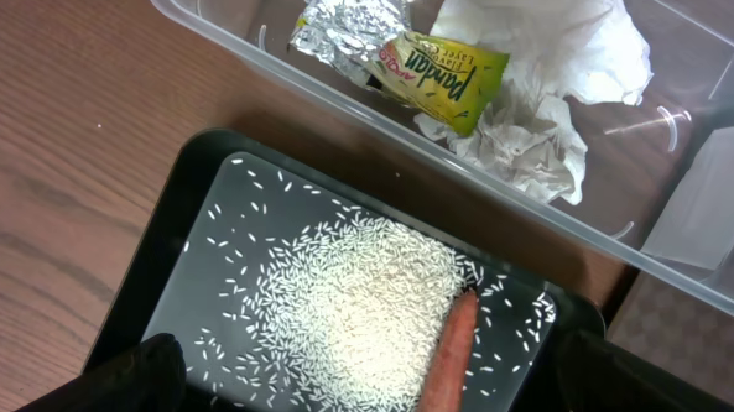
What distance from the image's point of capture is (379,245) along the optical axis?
0.866 ft

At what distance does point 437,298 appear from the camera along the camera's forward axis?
0.265 meters

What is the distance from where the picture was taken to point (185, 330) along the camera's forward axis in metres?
0.264

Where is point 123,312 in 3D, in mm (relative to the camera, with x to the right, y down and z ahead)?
(-146, 64, 239)

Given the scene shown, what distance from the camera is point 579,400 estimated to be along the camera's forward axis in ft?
0.288

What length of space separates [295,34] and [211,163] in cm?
9.7

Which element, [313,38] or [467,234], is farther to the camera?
[467,234]

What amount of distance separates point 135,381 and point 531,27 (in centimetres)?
24.5

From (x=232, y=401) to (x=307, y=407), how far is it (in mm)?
51

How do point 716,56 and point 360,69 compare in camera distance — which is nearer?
point 360,69

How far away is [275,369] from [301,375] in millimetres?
18

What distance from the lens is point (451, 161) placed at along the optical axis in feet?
0.771

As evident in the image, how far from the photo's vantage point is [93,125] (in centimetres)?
26.3

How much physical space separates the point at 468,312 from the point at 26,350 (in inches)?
11.64

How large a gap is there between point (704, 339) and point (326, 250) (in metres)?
0.269

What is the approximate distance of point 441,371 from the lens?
0.251 meters

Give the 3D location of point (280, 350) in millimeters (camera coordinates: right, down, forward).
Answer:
(-58, 96, 266)

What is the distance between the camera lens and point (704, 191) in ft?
0.783

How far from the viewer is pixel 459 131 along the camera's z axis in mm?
231

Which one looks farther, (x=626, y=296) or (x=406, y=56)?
(x=626, y=296)

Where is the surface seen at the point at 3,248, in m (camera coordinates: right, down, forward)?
(-0.242, 0.028, 0.264)
